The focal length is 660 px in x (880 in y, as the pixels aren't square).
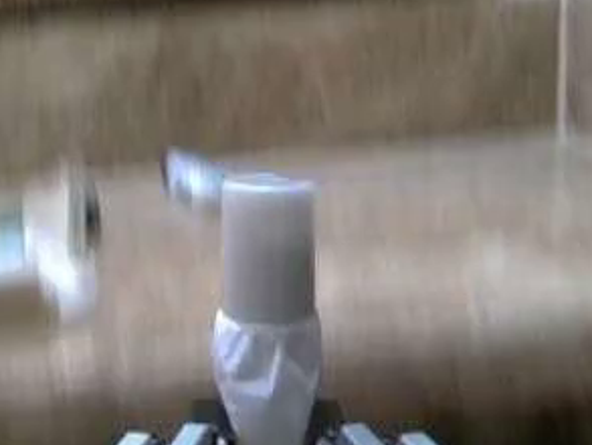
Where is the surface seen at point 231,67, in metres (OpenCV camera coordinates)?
(-0.070, -0.122, 0.690)

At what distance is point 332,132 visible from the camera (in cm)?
71.2

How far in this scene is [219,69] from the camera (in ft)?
2.26

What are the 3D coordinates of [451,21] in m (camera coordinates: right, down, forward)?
(0.162, -0.158, 0.708)

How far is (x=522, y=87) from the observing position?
0.73m

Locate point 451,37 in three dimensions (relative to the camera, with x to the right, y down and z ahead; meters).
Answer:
(0.162, -0.146, 0.711)

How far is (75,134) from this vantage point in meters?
0.68

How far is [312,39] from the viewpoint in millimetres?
696

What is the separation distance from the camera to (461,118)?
2.379 ft

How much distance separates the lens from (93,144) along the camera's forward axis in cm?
68.5

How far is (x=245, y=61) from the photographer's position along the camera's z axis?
2.268ft

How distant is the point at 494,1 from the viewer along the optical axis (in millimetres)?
712
